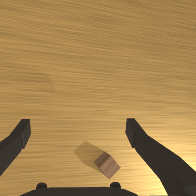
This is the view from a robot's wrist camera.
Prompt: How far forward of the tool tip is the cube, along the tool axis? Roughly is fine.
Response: 9 millimeters.

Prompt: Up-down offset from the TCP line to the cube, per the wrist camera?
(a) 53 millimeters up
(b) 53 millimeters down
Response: (b)

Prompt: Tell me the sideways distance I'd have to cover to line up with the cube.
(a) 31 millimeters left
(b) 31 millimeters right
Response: (b)

